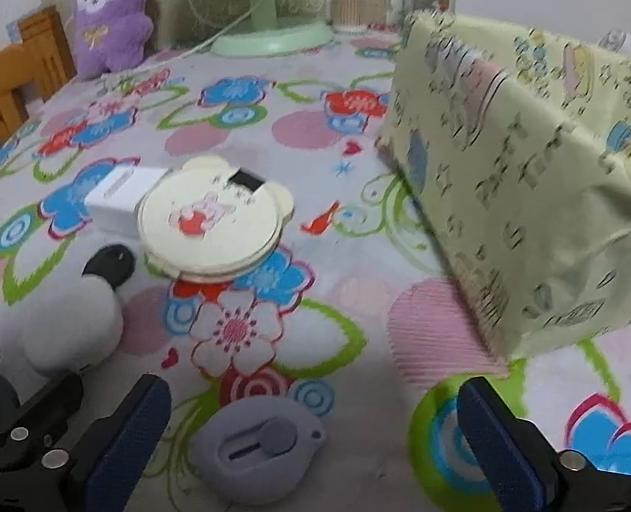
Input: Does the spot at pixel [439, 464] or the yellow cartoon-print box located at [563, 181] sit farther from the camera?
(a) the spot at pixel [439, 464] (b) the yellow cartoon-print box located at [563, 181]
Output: a
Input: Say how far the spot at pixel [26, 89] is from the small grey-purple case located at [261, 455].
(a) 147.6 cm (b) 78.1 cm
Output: b
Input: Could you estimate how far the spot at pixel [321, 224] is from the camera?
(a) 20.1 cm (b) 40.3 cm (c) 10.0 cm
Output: a
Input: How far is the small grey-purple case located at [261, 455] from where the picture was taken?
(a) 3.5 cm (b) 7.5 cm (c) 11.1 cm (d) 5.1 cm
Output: c
